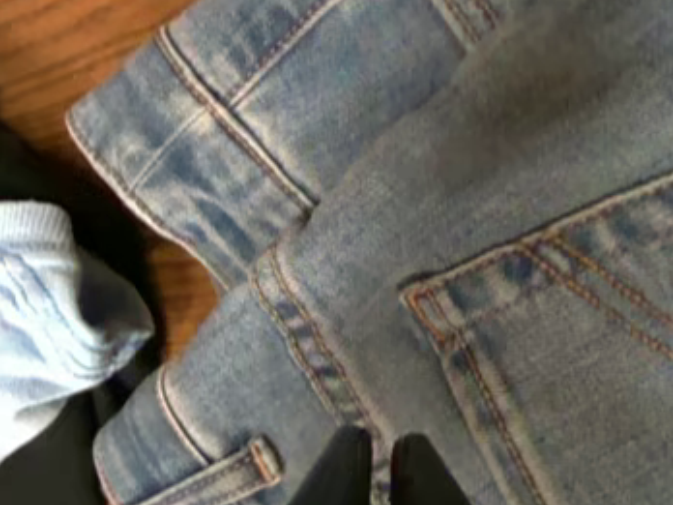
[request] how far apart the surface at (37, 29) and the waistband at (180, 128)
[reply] Approximately 74 millimeters.
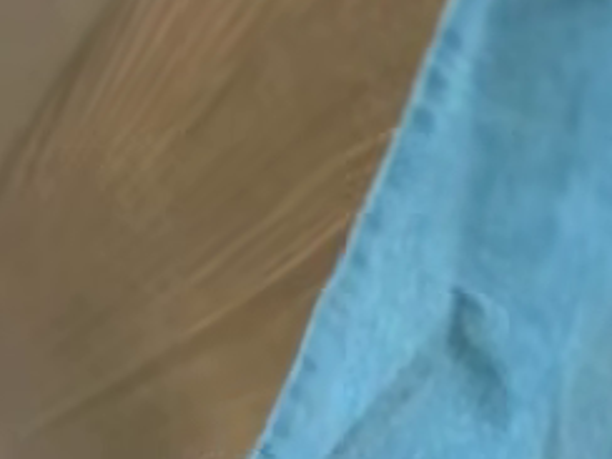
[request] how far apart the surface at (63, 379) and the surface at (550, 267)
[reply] Approximately 434 millimeters.
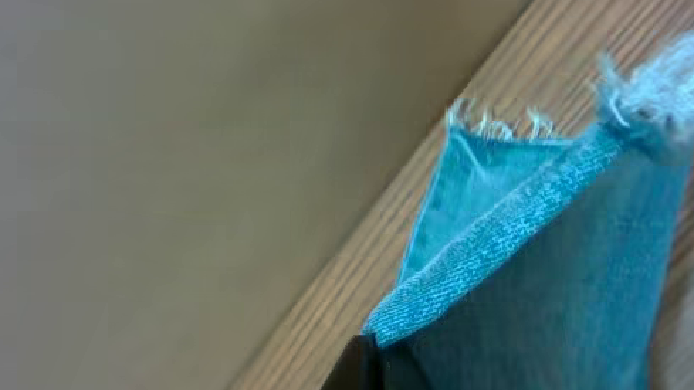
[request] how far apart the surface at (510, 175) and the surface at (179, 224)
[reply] Approximately 199 millimeters.
